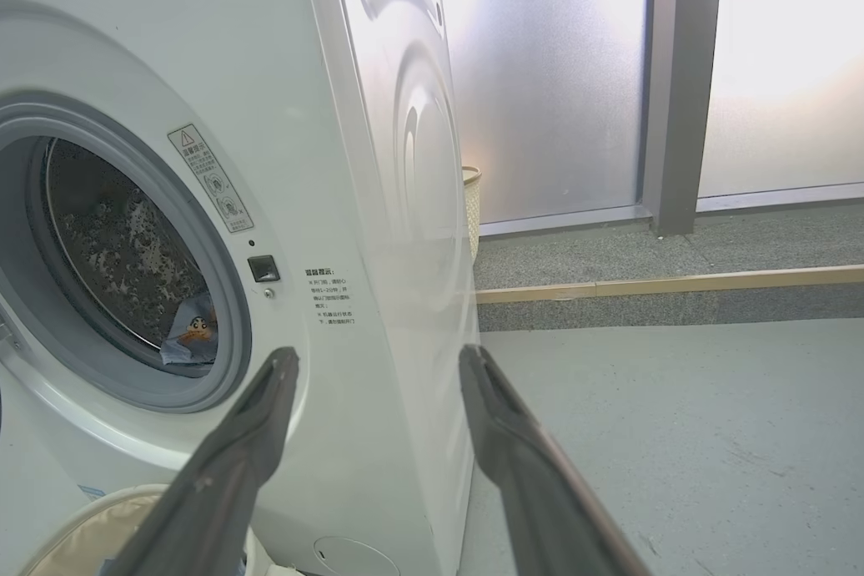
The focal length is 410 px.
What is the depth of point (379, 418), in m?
0.334
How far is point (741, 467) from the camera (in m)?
0.545
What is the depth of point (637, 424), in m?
0.644
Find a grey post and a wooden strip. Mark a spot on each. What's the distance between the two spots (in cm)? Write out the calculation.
Grey post: pixel (671, 109), depth ≈ 83.4 cm
Wooden strip: pixel (680, 284), depth ≈ 77.9 cm
Offset in the image plane ≈ 36.7 cm
Depth offset = 83.4 − 77.9 = 5.5 cm
Straight-line distance = √(offset in the image plane² + depth offset²) = √(36.7² + 5.5²) = 37.1 cm
